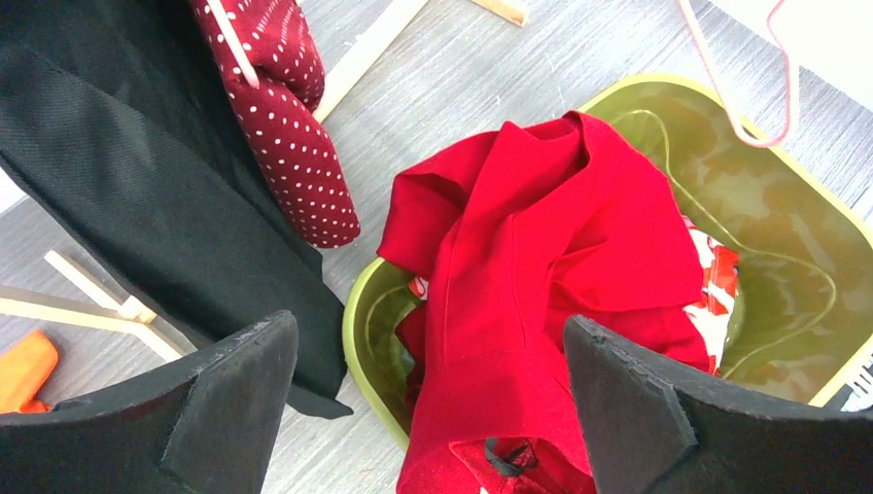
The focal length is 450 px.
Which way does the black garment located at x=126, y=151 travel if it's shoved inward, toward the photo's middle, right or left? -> right
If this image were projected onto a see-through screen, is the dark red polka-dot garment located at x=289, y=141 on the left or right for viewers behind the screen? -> right
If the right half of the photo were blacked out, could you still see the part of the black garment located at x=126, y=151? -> yes
